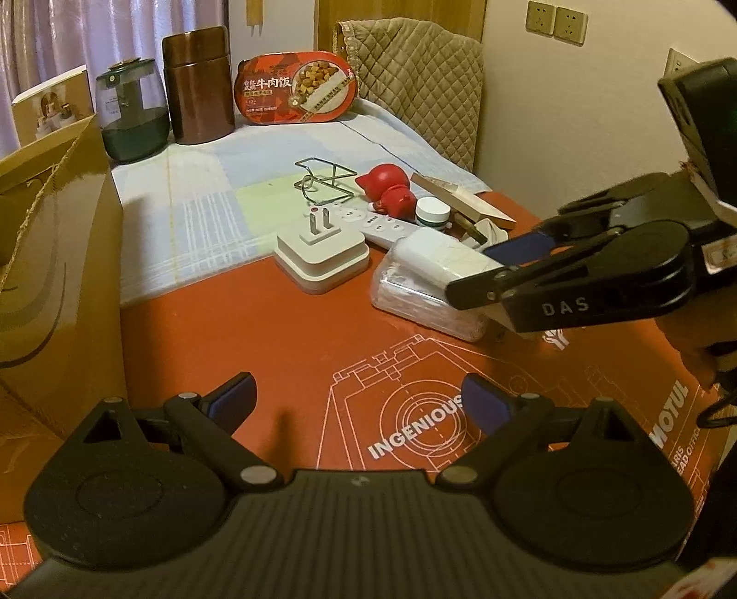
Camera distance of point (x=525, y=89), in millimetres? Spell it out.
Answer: seven hundred twelve millimetres
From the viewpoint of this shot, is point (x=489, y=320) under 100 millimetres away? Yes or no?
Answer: no
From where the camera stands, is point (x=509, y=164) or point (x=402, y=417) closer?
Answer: point (x=402, y=417)
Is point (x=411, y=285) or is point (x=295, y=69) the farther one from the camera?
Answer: point (x=295, y=69)
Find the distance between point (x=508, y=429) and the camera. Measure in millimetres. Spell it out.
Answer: seventy-six millimetres
